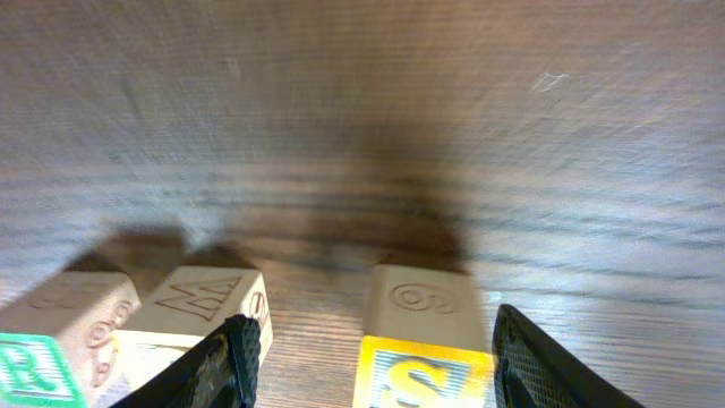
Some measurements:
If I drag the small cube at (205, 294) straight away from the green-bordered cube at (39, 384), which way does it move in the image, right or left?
Right.
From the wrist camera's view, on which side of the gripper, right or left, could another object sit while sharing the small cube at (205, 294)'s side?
Left.
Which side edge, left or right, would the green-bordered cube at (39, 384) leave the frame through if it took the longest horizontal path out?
Right.
